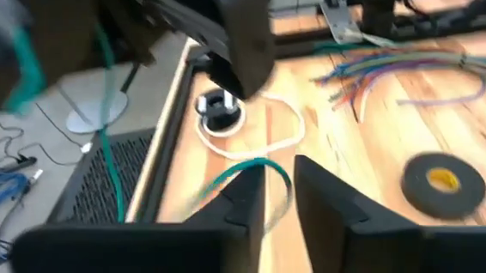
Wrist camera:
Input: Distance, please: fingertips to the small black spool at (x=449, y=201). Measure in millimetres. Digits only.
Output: 260
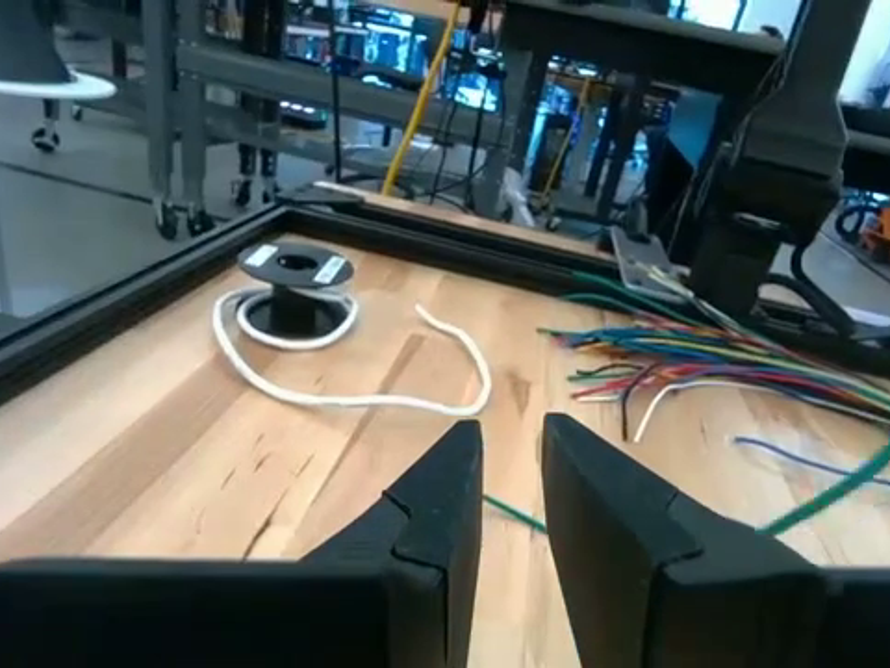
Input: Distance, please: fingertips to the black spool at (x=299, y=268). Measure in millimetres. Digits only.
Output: 293
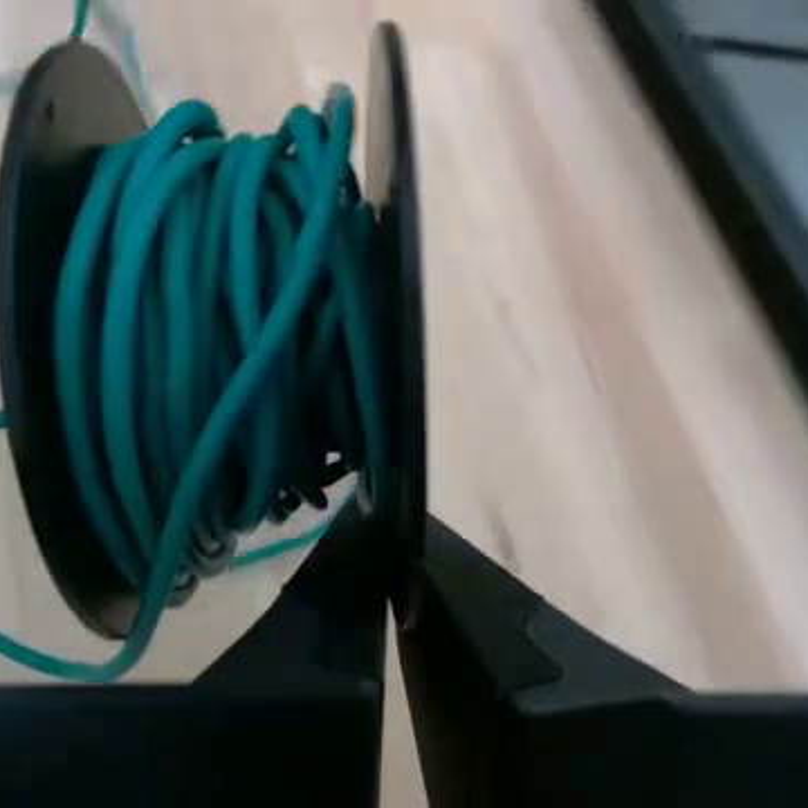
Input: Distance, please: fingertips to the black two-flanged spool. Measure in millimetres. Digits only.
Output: 71
